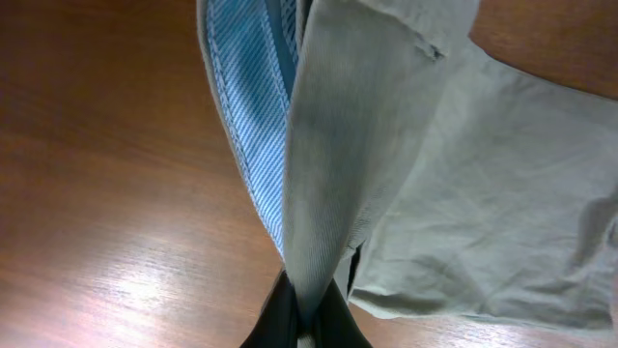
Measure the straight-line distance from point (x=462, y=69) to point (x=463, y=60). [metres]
0.009 m

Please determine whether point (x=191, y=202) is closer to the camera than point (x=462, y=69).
no

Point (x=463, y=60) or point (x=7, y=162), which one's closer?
point (x=463, y=60)

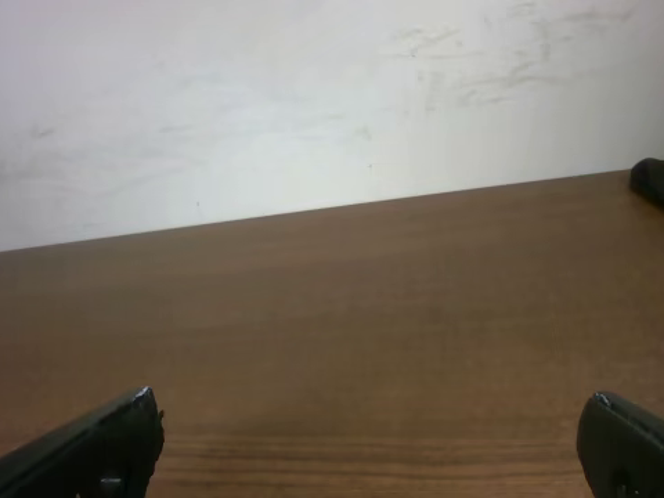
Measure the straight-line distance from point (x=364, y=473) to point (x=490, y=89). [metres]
0.460 m

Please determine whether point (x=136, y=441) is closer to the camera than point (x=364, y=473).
yes

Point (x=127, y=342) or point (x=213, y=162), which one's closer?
point (x=127, y=342)

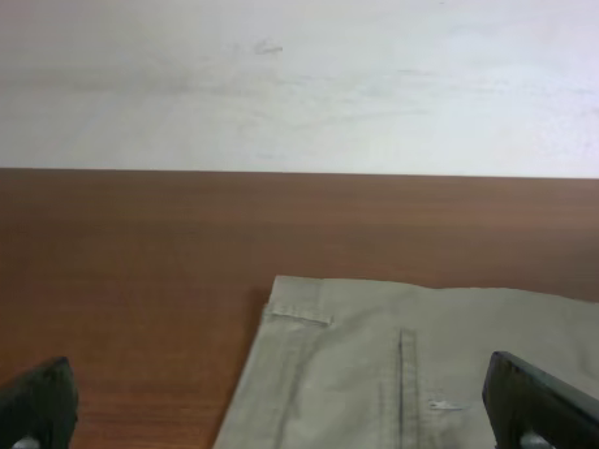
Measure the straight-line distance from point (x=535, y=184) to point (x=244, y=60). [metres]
0.446 m

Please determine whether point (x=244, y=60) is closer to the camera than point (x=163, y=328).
no

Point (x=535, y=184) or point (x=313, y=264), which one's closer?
point (x=313, y=264)

